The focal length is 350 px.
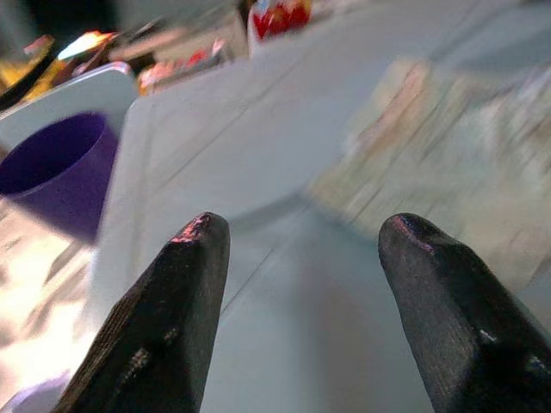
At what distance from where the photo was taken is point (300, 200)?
0.194 m

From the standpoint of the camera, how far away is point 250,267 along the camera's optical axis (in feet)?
0.554

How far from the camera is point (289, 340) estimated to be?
5.00 inches

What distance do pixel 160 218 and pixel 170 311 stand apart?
0.579 feet

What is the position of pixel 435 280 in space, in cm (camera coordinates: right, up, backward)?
(3.2, -1.5, -6.8)

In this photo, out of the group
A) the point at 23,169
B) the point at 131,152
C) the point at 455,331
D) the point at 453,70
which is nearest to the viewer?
the point at 455,331

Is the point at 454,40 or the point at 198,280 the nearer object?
the point at 198,280

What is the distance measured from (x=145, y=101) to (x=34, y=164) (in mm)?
671

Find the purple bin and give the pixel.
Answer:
(52,168)

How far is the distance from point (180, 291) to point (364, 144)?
169mm

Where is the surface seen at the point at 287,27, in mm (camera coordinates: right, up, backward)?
(40, 504, -1002)

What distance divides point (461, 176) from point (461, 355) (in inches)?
4.67

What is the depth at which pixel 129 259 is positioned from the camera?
20.8 centimetres

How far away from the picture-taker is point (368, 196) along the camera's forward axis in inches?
6.94

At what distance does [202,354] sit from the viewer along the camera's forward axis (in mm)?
71

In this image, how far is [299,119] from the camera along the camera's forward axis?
0.846 ft

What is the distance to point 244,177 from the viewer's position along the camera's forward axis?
9.05 inches
